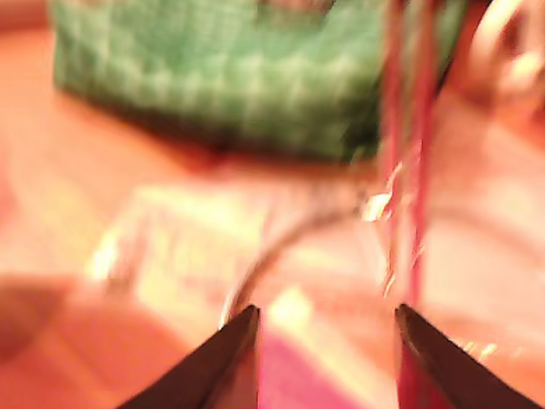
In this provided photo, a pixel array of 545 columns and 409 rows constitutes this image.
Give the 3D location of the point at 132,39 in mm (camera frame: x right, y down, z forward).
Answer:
(-71, -84, 329)

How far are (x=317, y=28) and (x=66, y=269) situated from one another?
0.641 feet

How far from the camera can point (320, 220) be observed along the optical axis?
27.9 cm

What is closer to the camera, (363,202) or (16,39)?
(363,202)

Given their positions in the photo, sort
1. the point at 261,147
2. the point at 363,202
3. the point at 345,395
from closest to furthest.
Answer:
1. the point at 345,395
2. the point at 363,202
3. the point at 261,147

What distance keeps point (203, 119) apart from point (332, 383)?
147mm

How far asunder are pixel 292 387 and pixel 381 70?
0.138m

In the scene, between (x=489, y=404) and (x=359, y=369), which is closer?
(x=489, y=404)

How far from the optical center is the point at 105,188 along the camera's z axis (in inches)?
12.24

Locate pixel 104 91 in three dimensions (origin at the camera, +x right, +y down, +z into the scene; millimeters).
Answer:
(-87, -59, 337)

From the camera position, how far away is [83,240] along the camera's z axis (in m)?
0.285

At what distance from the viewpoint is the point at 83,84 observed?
0.350m

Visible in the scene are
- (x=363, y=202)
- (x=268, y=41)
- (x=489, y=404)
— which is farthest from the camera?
(x=268, y=41)

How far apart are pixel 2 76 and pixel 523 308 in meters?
0.333

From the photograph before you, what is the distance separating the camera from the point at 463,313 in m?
0.234

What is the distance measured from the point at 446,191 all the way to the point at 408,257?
0.045m

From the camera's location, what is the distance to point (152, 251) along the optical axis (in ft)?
0.902

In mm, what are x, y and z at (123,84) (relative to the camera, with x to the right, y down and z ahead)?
(-73, -59, 319)

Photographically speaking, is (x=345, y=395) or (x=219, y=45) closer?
(x=345, y=395)

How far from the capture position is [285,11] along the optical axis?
39.9 cm

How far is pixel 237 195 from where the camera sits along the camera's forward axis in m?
0.298

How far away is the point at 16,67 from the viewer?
411mm

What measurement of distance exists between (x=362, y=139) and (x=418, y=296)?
91 mm
